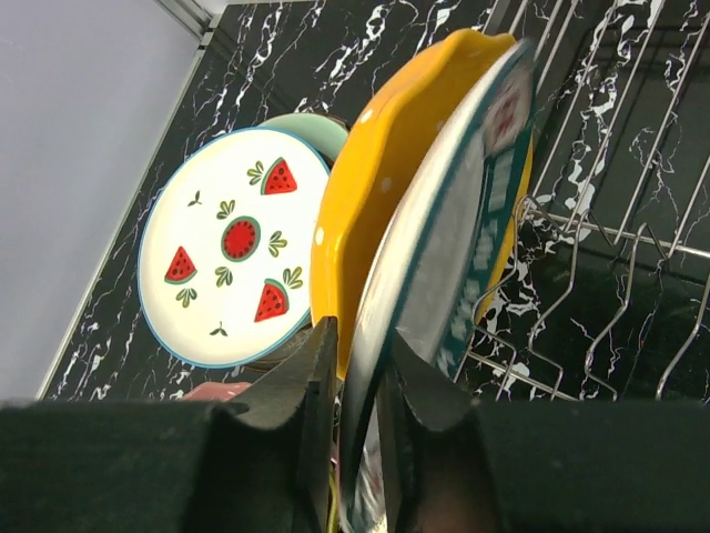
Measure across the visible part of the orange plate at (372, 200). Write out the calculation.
Actual size ≈ 13.0 cm
Edges: (312, 322), (461, 29)
Apparent size = √((461 − 312)² + (322 − 29)²) = 329 px
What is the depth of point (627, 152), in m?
0.308
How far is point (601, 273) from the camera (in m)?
0.295
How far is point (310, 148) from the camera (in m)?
0.343
